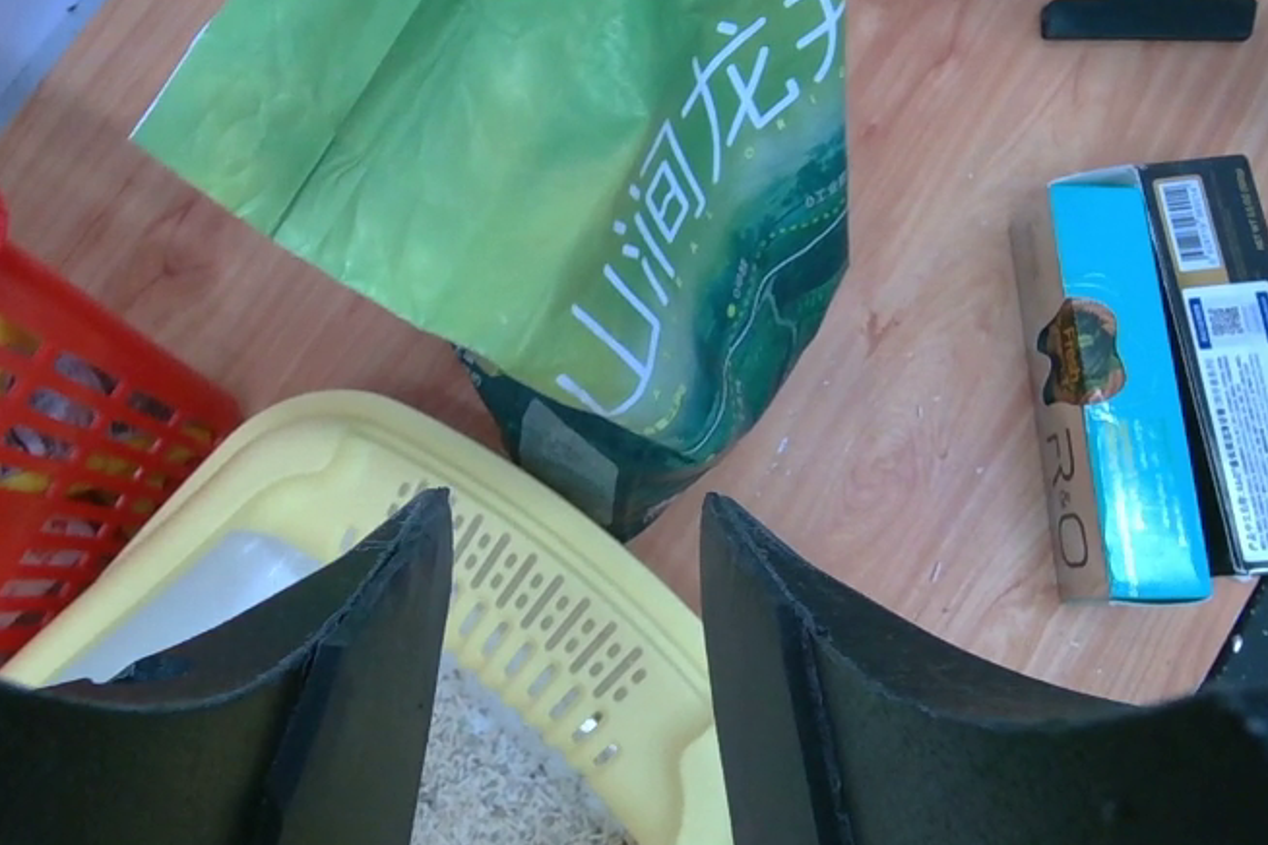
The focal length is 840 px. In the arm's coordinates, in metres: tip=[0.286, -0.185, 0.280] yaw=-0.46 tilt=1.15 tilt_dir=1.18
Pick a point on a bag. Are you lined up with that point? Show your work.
Bag: at (516, 123)
Spot straight below the gripper: (647, 574)
Error right in the picture ≈ -0.023 m
Error up in the picture ≈ 0.110 m
Picture right, in the arm's axes = (cos(yaw), sin(yaw)) = (cos(-0.46), sin(-0.46)) = (0.896, -0.444)
Picture up, in the arm's axes = (-sin(yaw), cos(yaw)) = (0.444, 0.896)
Move = error right · picture right + error up · picture up = -0.023 · (0.896, -0.444) + 0.110 · (0.444, 0.896) = (0.028, 0.109) m
Target = tip + move = (0.286, -0.185) + (0.028, 0.109) = (0.314, -0.076) m
Length of the move = √(0.028² + 0.109²) = 0.113 m
Lined up (within 0.02 m)? 0.113 ≥ 0.02, so no
